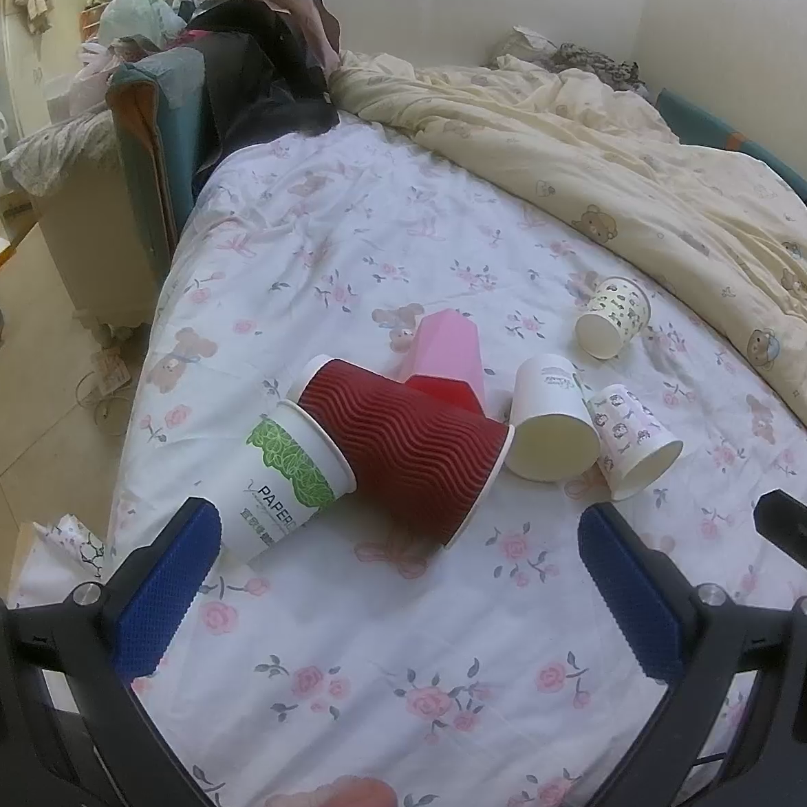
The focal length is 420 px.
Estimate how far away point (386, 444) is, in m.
0.230
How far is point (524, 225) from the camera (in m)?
0.548
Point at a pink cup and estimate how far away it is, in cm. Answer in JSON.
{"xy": [443, 364], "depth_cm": 28.8}
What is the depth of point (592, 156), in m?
0.559
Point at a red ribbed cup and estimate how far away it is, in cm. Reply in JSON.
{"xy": [424, 457], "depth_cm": 22.4}
